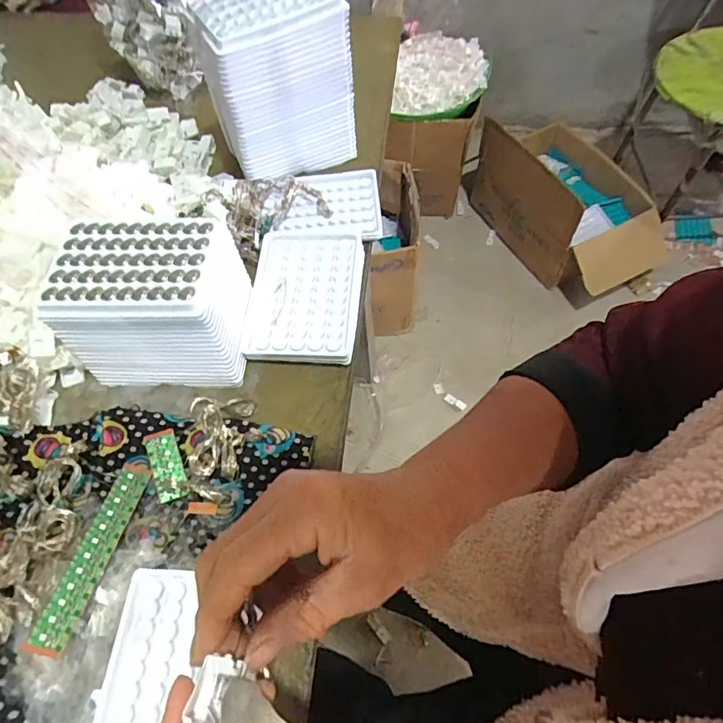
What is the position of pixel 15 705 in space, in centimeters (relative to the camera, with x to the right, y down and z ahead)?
(-21.4, 21.3, 30.0)

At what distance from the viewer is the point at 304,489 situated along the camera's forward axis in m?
0.208

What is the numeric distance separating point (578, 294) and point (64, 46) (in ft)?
3.805

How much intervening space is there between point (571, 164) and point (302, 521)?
147.6cm

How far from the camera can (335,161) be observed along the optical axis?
55.5 centimetres

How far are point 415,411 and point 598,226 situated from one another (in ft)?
2.123

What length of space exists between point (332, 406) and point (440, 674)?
0.315 m

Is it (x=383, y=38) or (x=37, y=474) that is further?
(x=383, y=38)

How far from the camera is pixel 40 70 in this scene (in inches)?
26.69

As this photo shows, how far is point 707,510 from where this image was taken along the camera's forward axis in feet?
0.643

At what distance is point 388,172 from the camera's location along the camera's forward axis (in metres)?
1.147

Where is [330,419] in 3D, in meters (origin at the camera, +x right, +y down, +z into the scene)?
(-0.025, 0.048, 0.399)

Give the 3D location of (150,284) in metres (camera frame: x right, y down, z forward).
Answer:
(-0.154, -0.056, 0.353)

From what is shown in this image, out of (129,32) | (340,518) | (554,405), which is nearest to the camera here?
(340,518)

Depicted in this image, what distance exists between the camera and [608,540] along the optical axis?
0.236m

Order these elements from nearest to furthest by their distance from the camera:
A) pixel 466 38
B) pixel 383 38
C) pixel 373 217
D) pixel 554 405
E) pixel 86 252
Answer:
pixel 554 405 < pixel 86 252 < pixel 373 217 < pixel 383 38 < pixel 466 38

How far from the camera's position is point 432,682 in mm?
501

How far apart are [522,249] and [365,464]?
0.719 m

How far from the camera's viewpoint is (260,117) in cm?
48.3

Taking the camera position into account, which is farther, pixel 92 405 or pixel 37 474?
pixel 92 405

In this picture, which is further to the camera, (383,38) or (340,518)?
(383,38)

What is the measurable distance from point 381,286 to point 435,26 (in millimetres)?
801

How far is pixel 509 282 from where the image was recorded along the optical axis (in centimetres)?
132.5
